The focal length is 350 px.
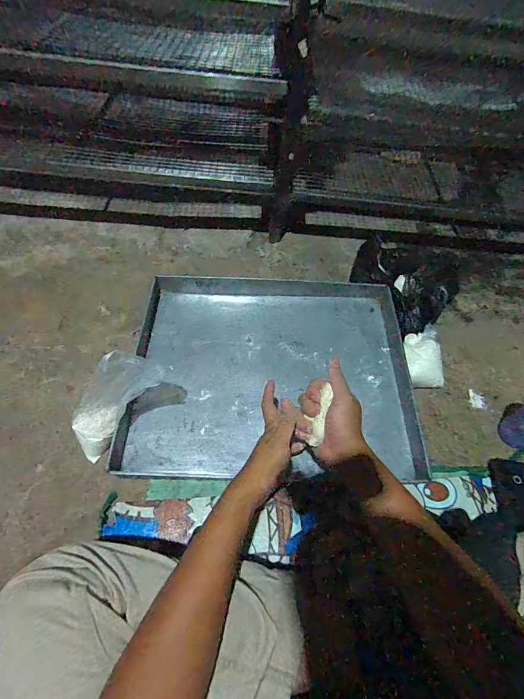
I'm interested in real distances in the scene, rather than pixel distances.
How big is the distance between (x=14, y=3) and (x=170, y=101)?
1.115ft

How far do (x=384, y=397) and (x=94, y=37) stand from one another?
1018 millimetres

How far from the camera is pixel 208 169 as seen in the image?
98.7 centimetres

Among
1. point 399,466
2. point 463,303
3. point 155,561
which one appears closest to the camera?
point 155,561

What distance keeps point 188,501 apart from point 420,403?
47.5 centimetres

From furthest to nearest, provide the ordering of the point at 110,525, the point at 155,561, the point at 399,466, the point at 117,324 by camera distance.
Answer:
1. the point at 117,324
2. the point at 399,466
3. the point at 110,525
4. the point at 155,561

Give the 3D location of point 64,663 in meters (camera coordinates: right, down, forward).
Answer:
(-0.187, 0.297, 0.331)

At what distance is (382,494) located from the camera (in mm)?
423

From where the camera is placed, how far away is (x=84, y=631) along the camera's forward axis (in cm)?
34.6

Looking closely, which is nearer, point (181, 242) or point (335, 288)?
point (335, 288)

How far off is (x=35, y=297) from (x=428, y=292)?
890 millimetres

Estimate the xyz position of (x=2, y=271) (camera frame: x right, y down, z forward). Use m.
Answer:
(-0.622, -0.186, 0.838)

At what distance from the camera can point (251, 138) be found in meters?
0.914

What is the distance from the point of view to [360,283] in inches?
32.03

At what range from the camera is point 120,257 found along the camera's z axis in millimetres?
870

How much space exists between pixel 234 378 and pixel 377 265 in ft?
1.374

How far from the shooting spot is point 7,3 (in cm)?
73.0

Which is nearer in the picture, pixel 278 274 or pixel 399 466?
pixel 399 466

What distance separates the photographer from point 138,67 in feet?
2.763

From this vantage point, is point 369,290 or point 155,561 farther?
point 369,290

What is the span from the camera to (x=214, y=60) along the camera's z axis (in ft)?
2.662

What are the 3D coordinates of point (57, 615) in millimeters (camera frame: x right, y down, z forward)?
(-203, 264, 347)

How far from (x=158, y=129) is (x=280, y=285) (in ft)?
1.822
